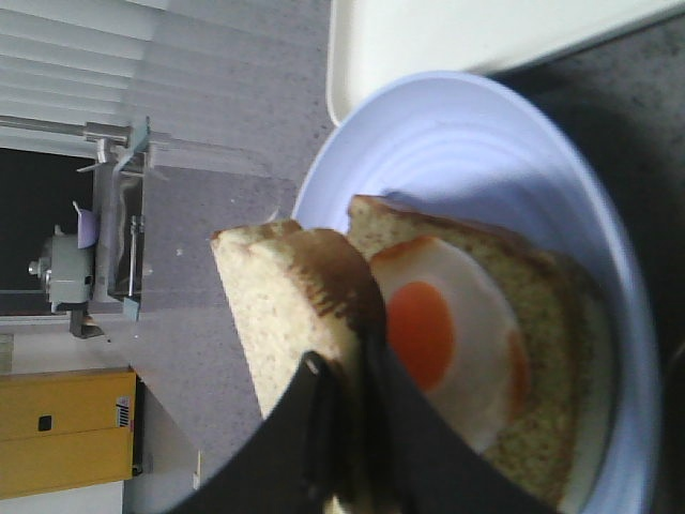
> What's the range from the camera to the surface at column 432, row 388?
approx. 7 in
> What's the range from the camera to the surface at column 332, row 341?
approx. 4 in
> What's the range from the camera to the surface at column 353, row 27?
approx. 12 in
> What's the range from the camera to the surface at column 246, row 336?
approx. 6 in
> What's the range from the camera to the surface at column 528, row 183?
approx. 7 in
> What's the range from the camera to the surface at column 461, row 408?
approx. 7 in
